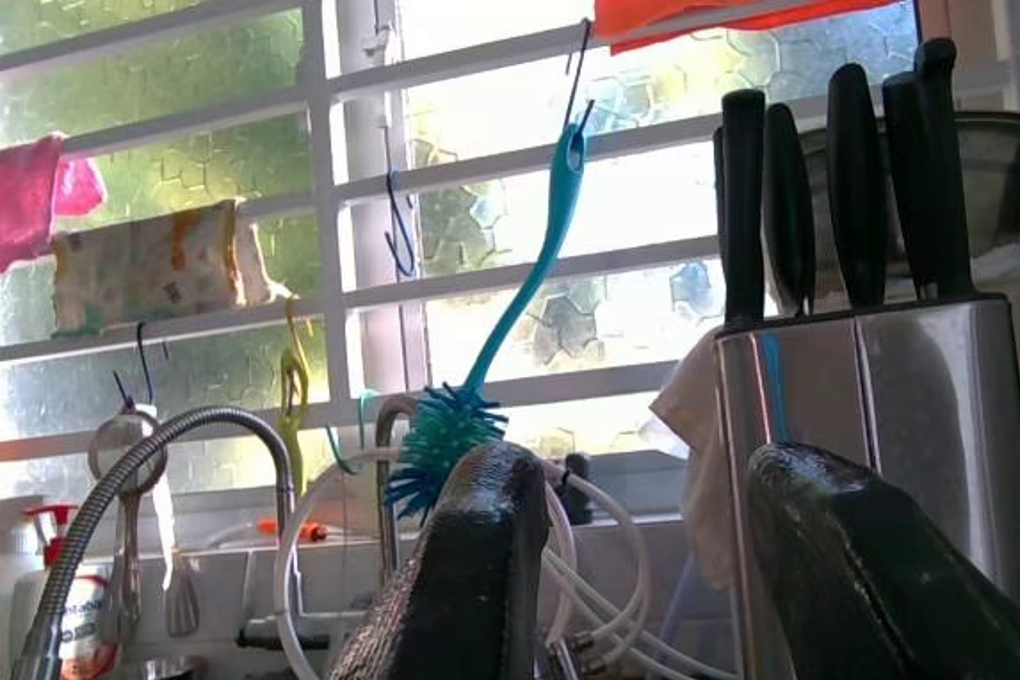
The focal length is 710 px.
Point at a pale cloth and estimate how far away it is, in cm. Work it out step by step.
Position in the image: (162, 267)
Endpoints: (153, 217), (174, 318)
Size in the image = sqrt((174 - 153)**2 + (318 - 217)**2) = 103 px
True size ~ 10.9 cm
Distance from the camera = focal length * true size / size in the image = 710 * 10.9 / 103 = 75.1 cm
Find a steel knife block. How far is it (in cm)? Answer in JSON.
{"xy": [890, 447], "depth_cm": 25.6}
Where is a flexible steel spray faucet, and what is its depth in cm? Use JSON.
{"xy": [84, 518], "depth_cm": 46.9}
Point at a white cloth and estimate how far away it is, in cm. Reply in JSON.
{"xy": [704, 429], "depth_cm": 45.0}
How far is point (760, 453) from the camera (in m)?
0.103
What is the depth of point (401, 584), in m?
0.068
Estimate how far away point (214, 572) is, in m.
0.666
